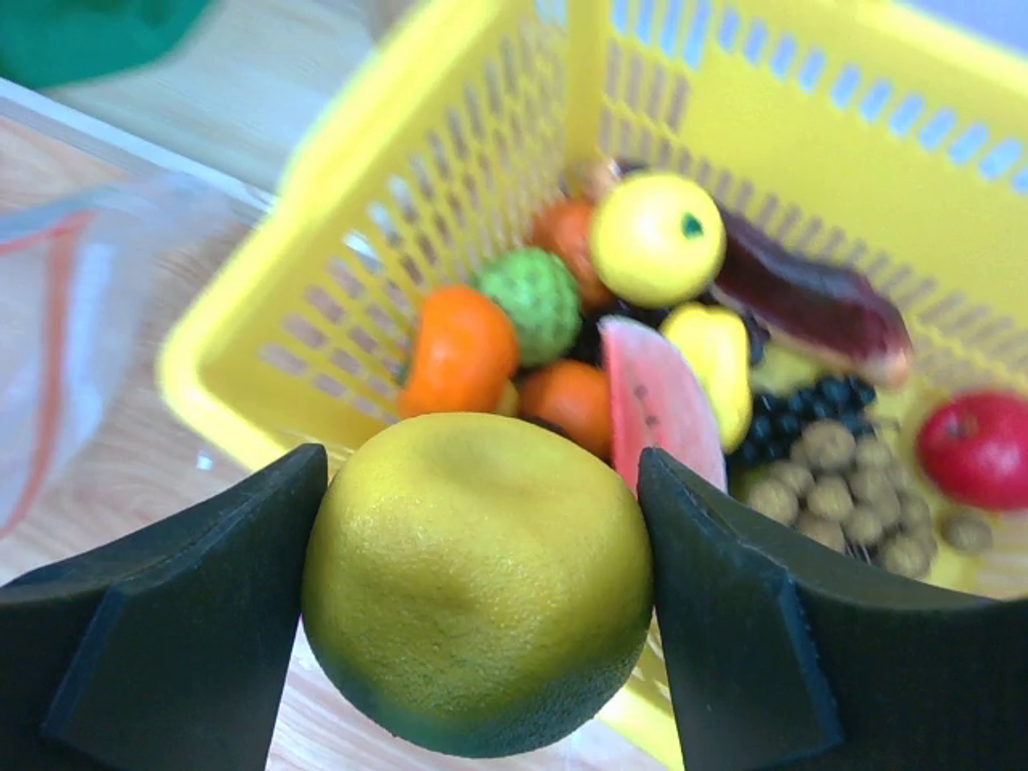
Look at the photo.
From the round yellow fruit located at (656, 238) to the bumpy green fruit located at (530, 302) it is 82 mm.
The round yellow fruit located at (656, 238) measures 80 mm across.
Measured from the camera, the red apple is 383 mm away.
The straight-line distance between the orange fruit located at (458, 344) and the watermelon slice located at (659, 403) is 110 mm.
